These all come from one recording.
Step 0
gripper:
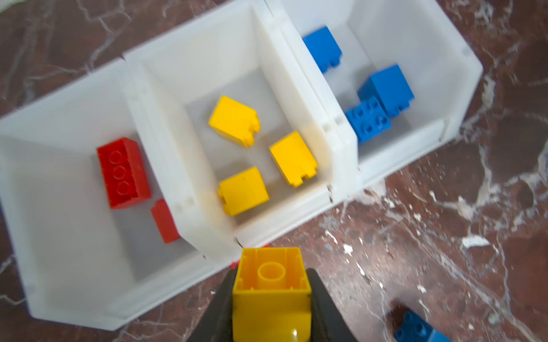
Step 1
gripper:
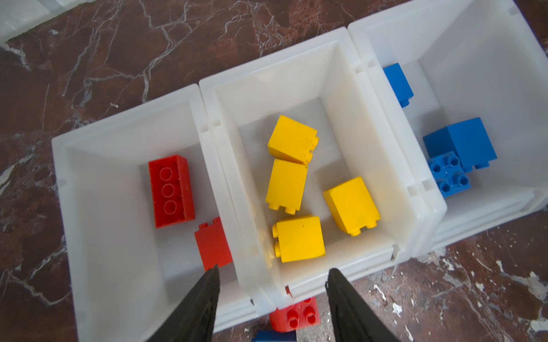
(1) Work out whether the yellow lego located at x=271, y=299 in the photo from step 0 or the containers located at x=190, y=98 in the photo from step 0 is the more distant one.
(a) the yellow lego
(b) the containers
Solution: b
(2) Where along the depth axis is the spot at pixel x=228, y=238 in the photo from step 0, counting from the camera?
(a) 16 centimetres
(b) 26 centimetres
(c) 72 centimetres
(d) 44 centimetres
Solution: a
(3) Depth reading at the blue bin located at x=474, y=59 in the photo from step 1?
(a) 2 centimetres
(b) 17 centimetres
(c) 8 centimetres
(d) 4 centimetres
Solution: b
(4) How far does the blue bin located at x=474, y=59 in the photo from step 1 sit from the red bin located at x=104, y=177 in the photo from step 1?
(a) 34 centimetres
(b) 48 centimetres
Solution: a
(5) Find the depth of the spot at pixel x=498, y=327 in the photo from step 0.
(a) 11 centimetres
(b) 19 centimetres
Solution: b
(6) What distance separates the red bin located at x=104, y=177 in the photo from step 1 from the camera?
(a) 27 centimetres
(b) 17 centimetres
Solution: b
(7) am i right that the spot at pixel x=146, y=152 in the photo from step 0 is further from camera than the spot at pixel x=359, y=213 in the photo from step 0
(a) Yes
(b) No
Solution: b
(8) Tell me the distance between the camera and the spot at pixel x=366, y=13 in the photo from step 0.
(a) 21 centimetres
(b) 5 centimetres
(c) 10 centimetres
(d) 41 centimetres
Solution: a
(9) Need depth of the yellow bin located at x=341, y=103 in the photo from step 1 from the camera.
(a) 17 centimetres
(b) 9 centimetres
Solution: a
